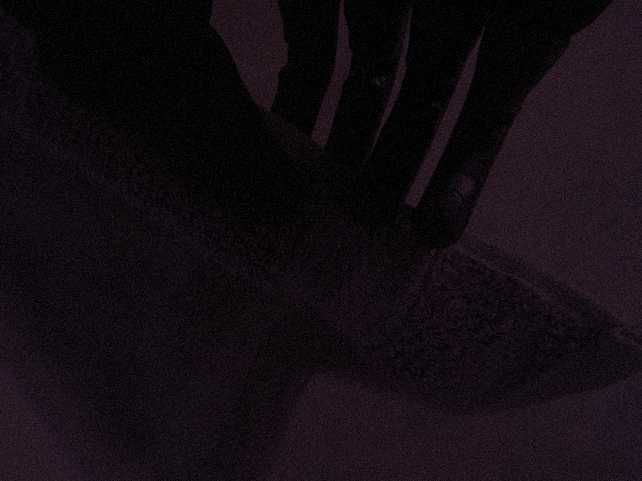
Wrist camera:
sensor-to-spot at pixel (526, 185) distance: 64.0 centimetres
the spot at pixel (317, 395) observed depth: 55.8 centimetres
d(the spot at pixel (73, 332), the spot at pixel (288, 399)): 32.4 centimetres
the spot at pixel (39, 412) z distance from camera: 54.0 centimetres
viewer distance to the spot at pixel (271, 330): 57.4 centimetres
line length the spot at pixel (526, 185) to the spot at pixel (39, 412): 80.0 centimetres
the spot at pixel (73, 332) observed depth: 56.6 centimetres
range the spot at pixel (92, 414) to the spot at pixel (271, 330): 27.0 centimetres
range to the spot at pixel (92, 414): 54.2 centimetres
